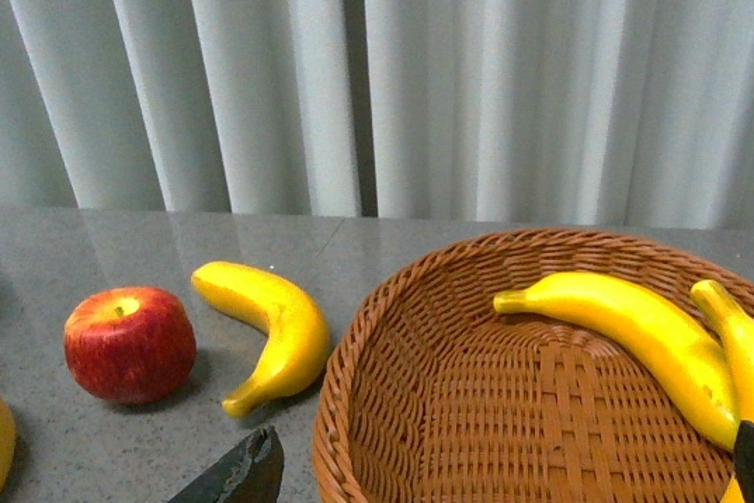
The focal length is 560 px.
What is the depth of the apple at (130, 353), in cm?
34.3
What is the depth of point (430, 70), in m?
0.59
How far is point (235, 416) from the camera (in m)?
0.33
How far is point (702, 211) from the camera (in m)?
0.62
